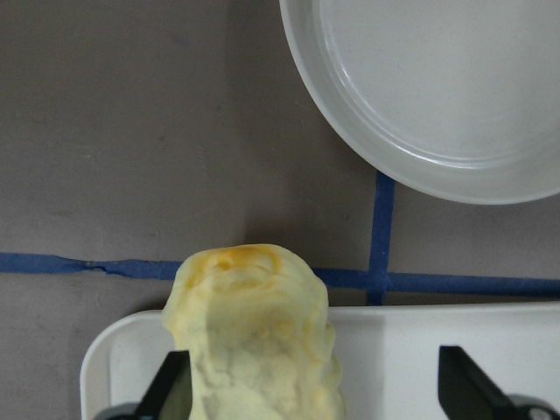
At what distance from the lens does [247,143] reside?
20.2 centimetres

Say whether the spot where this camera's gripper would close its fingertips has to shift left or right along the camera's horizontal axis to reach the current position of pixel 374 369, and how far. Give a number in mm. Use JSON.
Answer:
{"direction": "right", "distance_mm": 37}

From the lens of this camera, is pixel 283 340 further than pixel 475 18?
No

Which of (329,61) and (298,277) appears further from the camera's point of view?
(329,61)

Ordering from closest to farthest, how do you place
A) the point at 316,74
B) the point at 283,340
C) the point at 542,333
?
the point at 283,340 → the point at 316,74 → the point at 542,333

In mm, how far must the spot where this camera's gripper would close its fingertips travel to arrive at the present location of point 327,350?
8

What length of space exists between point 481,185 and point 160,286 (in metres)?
0.17

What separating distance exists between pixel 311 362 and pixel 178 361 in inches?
2.08

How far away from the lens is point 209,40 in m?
0.20

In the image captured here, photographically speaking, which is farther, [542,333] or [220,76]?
[542,333]

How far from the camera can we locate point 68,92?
0.19 m

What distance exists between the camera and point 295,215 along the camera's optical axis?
20.7 centimetres

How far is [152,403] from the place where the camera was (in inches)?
4.35

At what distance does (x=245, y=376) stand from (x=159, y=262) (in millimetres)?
78

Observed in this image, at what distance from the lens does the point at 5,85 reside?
192 millimetres

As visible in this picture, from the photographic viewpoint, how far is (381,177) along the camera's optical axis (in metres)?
0.21

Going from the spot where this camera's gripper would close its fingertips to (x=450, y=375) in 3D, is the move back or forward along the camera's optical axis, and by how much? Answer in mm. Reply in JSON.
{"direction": "back", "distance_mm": 24}

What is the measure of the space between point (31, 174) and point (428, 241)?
202 millimetres

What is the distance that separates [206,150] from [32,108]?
0.09m

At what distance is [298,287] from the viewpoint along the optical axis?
0.517ft

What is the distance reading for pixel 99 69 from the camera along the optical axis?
0.638 feet

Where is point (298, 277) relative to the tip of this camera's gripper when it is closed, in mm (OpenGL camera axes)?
(-5, 32, -1)

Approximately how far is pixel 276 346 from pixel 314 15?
14.8 cm

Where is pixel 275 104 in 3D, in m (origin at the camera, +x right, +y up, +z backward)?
(-0.005, 0.051, -0.202)

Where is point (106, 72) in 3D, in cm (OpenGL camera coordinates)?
(-8.6, 6.5, -19.5)

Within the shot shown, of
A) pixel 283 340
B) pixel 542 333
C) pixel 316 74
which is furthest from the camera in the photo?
pixel 542 333

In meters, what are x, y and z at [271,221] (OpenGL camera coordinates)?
(-0.007, -0.007, -0.207)
